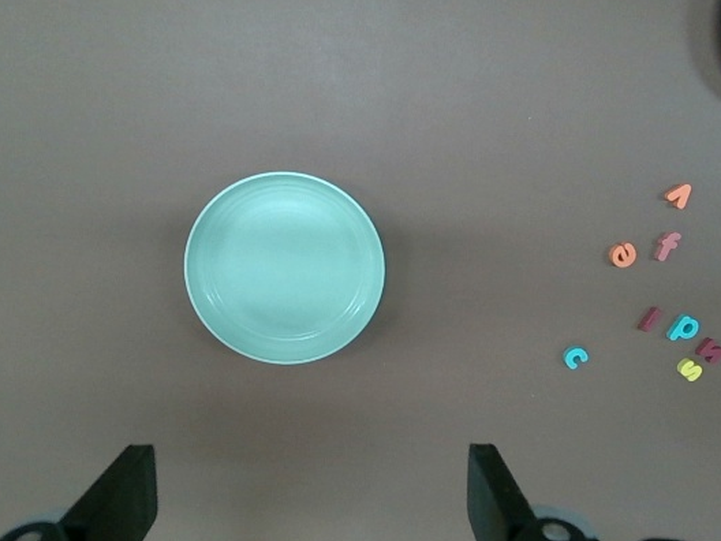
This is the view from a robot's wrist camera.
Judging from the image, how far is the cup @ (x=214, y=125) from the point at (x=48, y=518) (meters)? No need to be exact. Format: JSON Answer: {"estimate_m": null}
Find a green plate and give the pixel. Format: JSON Answer: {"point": [283, 265]}
distance the point at (x=718, y=305) and the point at (x=200, y=362)
In meters, please. No need to be exact. Format: JSON Answer: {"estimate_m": 0.57}
